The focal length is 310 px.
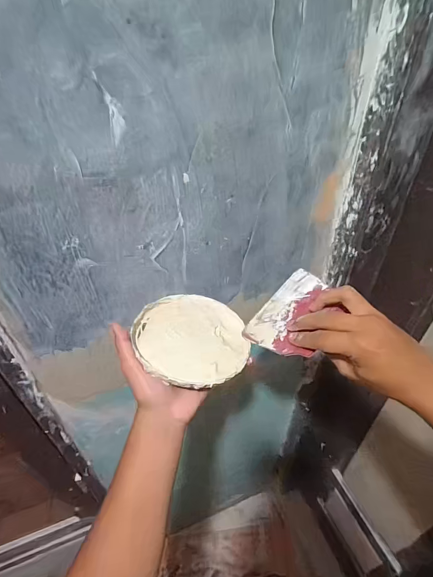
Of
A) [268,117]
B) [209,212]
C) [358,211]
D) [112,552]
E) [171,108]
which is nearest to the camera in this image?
[112,552]

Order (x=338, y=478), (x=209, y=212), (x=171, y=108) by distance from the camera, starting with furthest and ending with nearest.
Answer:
(x=338, y=478), (x=209, y=212), (x=171, y=108)

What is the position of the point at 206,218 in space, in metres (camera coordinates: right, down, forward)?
(-0.015, -0.105, 0.477)

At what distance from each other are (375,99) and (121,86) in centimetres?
33.8

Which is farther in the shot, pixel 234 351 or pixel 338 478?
pixel 338 478

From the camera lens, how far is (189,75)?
1.186ft

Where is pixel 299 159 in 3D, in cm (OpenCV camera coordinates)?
(12.2, -19.0, 47.1)

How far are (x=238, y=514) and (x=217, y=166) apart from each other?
1353 millimetres

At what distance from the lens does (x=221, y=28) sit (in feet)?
1.134

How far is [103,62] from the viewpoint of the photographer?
328 mm

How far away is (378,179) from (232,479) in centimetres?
125.4

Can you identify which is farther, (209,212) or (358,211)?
(358,211)

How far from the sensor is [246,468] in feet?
4.237

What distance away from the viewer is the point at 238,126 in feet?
1.348

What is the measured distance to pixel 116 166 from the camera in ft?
1.274

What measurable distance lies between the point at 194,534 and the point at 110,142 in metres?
1.384

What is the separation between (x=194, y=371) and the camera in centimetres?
36.6

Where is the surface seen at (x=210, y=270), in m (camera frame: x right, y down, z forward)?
(-0.010, -0.030, 0.538)

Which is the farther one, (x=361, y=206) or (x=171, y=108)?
(x=361, y=206)

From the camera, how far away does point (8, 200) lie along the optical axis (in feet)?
1.211

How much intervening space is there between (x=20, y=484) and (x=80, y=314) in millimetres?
1277

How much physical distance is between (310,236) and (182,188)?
0.844 ft

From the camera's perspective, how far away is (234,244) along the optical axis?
1.716 feet
